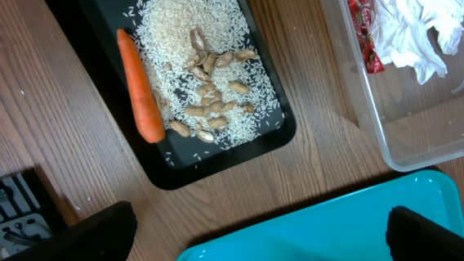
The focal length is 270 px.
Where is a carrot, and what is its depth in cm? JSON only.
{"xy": [148, 117], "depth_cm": 30.8}
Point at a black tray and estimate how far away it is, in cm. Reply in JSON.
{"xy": [91, 37], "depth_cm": 30.1}
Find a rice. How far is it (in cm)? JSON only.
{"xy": [191, 2], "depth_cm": 29.6}
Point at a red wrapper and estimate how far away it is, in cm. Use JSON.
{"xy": [360, 4], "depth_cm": 27.1}
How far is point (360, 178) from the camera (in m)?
0.366
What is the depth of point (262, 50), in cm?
31.5
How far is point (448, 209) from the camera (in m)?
0.377
